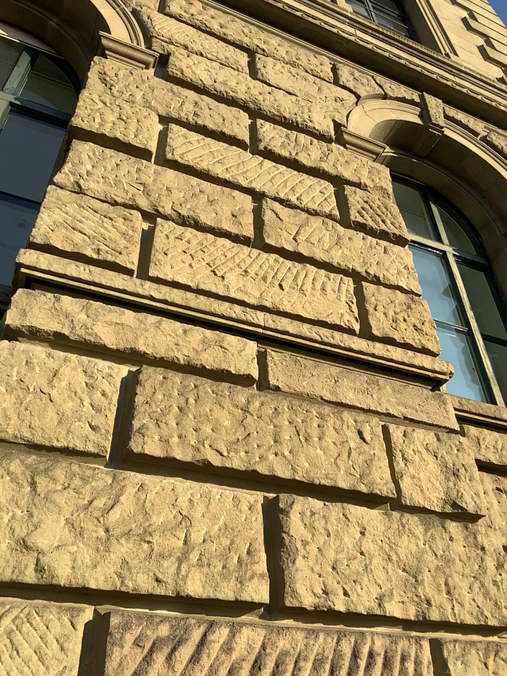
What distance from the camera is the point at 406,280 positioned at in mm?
3678

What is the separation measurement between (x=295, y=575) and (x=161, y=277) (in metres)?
1.56

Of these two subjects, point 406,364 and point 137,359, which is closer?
point 137,359

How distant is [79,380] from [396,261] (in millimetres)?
2301

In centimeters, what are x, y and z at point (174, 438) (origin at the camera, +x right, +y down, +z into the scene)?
(-32, 44, 232)

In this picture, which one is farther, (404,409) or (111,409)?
(404,409)

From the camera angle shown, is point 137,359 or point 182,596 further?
point 137,359

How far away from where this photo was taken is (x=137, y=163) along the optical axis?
3.38 m

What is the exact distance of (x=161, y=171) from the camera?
342 centimetres

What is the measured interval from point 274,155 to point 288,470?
245 centimetres

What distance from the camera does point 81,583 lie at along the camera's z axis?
1.86 metres

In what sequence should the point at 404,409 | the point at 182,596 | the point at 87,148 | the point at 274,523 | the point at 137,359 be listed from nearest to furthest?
the point at 182,596
the point at 274,523
the point at 137,359
the point at 404,409
the point at 87,148

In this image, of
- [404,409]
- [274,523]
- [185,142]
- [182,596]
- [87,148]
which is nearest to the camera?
[182,596]

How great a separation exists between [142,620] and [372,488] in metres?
1.20

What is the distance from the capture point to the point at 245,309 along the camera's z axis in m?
2.98

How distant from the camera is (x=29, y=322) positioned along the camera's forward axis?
2414mm

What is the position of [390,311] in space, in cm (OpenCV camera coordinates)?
(84, -12, 343)

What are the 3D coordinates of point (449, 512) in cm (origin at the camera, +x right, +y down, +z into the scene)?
(94, 87, 270)

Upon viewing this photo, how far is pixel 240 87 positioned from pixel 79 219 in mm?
2267

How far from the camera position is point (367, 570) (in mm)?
2293

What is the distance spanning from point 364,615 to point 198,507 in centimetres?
79

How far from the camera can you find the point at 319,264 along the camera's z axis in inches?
136

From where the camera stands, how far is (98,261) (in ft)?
9.07
